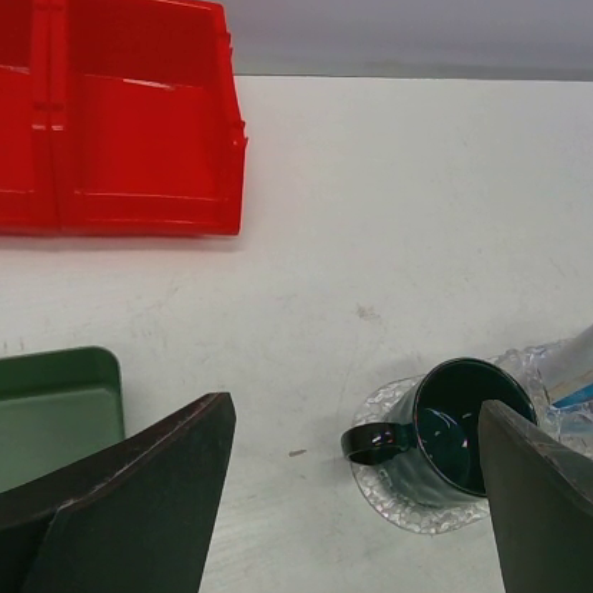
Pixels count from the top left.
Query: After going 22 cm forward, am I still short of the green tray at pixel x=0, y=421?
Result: No.
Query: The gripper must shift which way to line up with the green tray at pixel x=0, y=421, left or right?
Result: For the green tray at pixel x=0, y=421, it's left.
